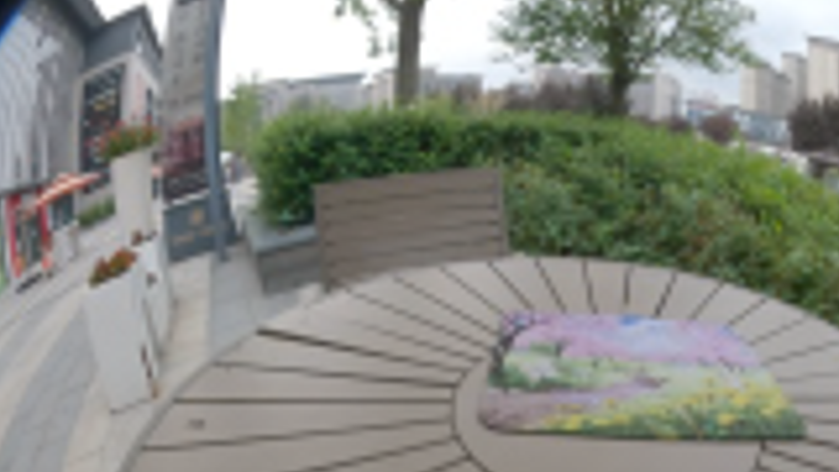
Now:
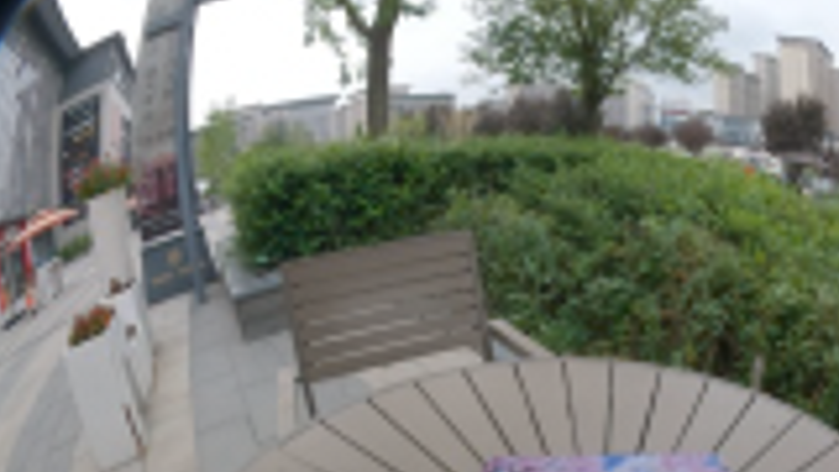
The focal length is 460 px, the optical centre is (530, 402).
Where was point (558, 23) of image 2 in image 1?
[588, 7]
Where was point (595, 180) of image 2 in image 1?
[619, 154]
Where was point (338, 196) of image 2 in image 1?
[364, 159]
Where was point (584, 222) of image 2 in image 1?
[607, 191]
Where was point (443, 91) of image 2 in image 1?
[470, 72]
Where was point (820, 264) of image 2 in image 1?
[836, 238]
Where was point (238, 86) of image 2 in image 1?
[264, 61]
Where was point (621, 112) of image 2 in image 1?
[647, 102]
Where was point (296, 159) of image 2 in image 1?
[325, 121]
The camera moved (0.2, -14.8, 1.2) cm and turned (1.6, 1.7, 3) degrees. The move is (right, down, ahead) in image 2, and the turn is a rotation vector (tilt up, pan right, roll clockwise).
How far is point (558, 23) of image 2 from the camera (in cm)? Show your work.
Same point in image 1: (588, 7)
Lens distortion: too large to triangulate
Depth ~ 412.6 cm
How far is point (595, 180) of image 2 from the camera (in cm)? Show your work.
Same point in image 1: (619, 154)
Lens distortion: too large to triangulate
Depth ~ 288.0 cm
